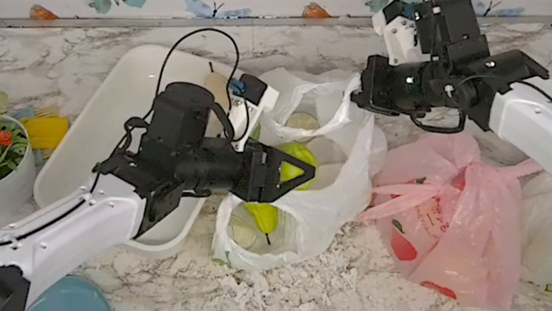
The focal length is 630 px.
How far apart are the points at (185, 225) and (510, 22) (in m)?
0.775
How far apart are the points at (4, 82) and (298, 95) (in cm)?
59.7
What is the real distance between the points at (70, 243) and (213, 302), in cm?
40.7
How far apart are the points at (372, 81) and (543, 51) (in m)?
0.594
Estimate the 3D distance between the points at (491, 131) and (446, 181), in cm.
24.1
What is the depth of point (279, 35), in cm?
121.7
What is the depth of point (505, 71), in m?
0.639
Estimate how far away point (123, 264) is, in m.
0.921
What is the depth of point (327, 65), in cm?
117.4
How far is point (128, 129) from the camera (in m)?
0.704
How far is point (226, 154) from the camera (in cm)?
74.9
